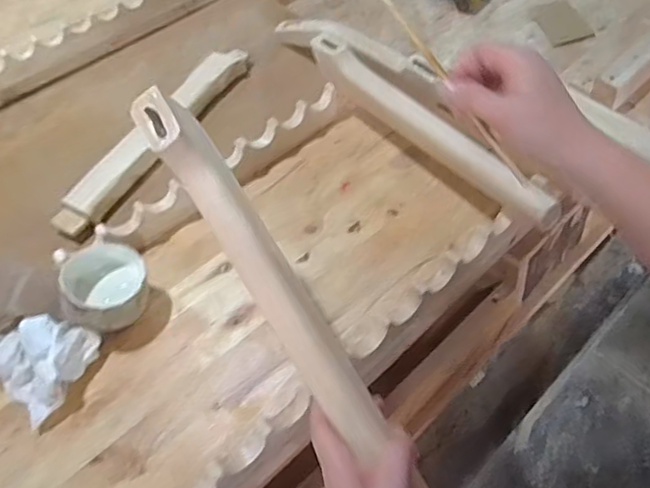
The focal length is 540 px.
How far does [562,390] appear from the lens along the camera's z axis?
1379mm

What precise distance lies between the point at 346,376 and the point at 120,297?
1.048 feet

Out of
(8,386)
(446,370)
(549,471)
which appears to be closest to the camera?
(8,386)

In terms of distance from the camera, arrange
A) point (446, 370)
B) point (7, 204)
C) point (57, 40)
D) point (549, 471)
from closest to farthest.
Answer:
1. point (446, 370)
2. point (7, 204)
3. point (57, 40)
4. point (549, 471)

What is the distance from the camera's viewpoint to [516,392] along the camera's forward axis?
26.86 inches

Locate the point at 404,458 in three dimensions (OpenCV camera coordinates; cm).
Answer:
(5.5, 14.4, 35.9)

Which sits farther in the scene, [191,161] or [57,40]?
[57,40]

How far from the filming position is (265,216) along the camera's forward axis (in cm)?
69.9

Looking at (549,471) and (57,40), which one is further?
(549,471)

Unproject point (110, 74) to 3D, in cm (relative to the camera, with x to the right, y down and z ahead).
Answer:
(-36.1, -29.4, 101.6)

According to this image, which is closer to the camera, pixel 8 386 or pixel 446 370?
pixel 8 386

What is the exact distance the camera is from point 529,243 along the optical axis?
63.4 centimetres

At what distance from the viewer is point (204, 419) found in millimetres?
566

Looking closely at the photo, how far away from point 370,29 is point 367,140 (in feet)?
1.844

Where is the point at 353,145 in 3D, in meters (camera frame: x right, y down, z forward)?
(0.044, -0.139, 0.769)

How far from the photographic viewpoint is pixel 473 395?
2.254 feet

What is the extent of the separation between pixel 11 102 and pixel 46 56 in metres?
0.096

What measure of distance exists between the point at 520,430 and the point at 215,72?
1.097 m

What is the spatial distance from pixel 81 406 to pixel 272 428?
22.5 cm

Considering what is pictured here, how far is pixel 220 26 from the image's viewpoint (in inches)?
39.72

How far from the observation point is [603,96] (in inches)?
35.93

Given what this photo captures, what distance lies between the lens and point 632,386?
1350 millimetres

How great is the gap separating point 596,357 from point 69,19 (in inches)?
56.18
